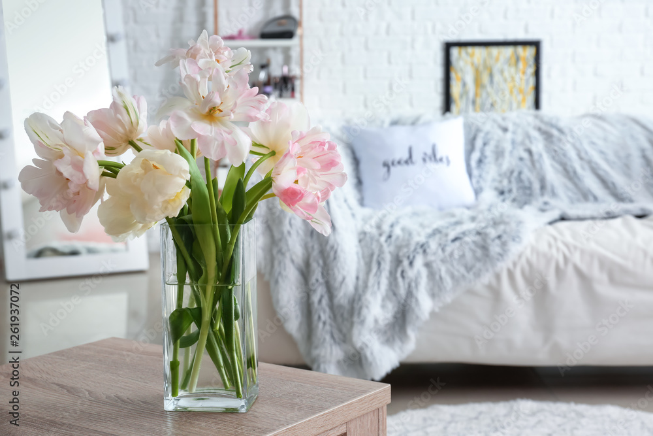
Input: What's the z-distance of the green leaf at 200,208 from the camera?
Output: Around 3.5 ft.
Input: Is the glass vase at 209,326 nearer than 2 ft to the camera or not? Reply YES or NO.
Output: NO.
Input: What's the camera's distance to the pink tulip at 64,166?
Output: Around 3.3 ft.
